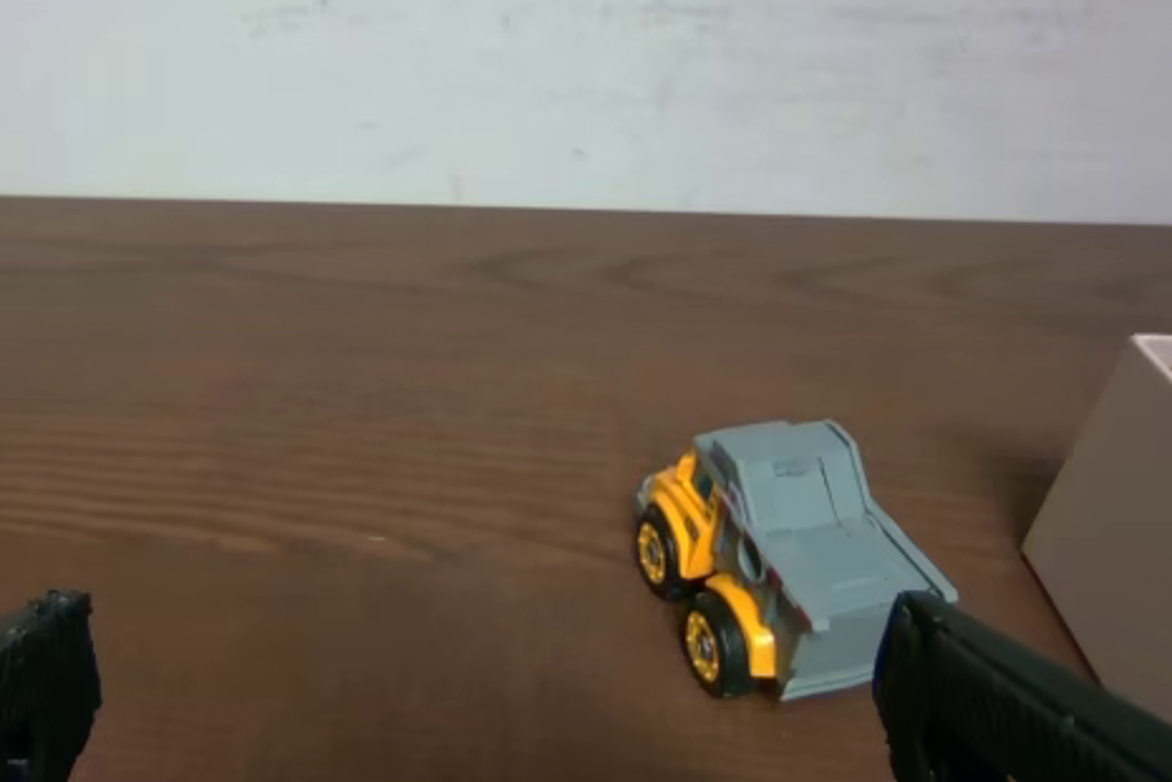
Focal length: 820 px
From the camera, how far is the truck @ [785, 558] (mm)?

243 mm.

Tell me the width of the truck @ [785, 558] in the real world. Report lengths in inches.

3.0 in.

